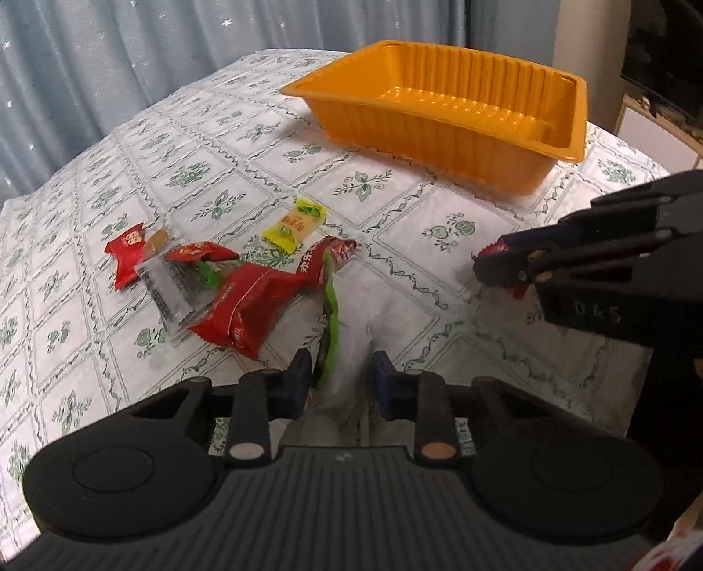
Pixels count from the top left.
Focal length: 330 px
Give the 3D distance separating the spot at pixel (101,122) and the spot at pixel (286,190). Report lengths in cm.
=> 61.9cm
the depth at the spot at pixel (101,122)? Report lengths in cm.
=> 52.9cm
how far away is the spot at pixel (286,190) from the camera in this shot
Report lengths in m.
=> 0.278m
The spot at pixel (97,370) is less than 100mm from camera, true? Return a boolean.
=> false
